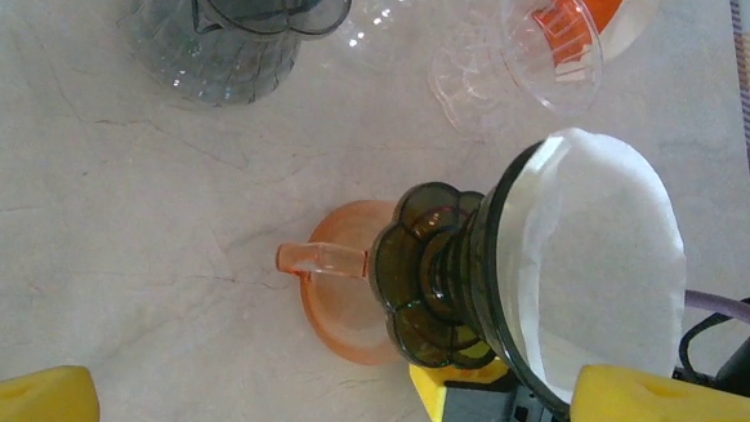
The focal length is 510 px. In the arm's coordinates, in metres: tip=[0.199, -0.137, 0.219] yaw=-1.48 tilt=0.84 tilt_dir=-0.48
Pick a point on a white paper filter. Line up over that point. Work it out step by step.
White paper filter: at (590, 248)
Going straight down, the gripper lands at: (130, 343)
Error right in the picture: about 0.124 m
Error up in the picture: about 0.037 m
Picture right, in the arm's axes = (cos(yaw), sin(yaw)) = (cos(-1.48), sin(-1.48)) = (0.091, -0.996)
Picture up, in the arm's axes = (-sin(yaw), cos(yaw)) = (0.996, 0.091)
Move = error right * picture right + error up * picture up = 0.124 * (0.091, -0.996) + 0.037 * (0.996, 0.091) = (0.048, -0.120) m
Goal = tip + move = (0.199, -0.137) + (0.048, -0.120) = (0.247, -0.257) m
Distance to move = sqrt(0.048^2 + (-0.120)^2) = 0.129 m
Lined up before the move (within 0.02 m)? 0.129 >= 0.02, so no
